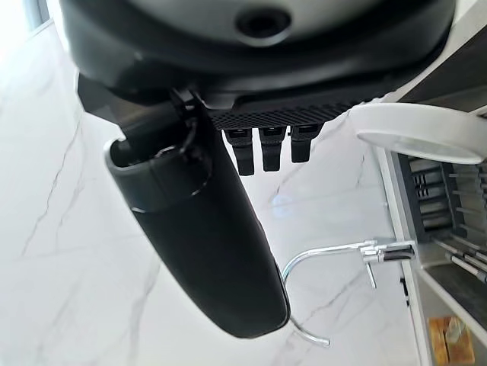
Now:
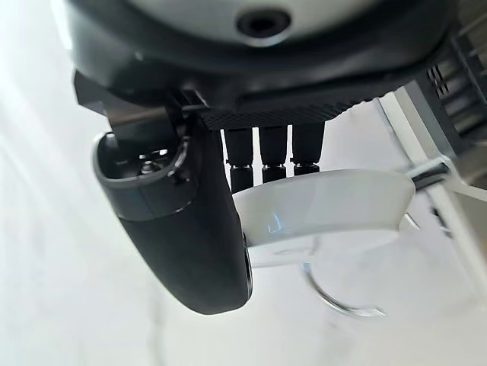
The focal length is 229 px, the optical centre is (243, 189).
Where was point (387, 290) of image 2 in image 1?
[345, 331]
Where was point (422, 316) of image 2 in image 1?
[367, 363]
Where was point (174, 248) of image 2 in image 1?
on the gripper
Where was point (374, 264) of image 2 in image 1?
[341, 305]
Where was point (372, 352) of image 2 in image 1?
out of view
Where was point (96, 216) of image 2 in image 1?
hidden
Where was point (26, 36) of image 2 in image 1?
hidden
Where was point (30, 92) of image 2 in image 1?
hidden
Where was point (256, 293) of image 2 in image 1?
hidden
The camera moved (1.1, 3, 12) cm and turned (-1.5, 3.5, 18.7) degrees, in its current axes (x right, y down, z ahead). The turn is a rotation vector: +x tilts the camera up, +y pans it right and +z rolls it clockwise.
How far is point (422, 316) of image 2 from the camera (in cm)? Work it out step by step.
Match in image 1: (367, 363)
Lens distortion: small
Without the rotation = (367, 363) rotated by (1.5, -3.5, -18.7) degrees = (393, 304)
Shift in x = 393 − 422 = -29 px
Pixels from centre = 393 − 243 = 150 px
Depth = (focal length × move right − pixels from centre × move ahead) / shift = (229 × 1.1 − 150 × 12) / (-29) = (251.9 − 1800) / (-29) = -1548.1 / (-29) = 53.4 cm
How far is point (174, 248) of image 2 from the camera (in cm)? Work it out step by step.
Match in image 1: it moves with the camera, so can't triangulate
Depth ≈ 6.4 cm
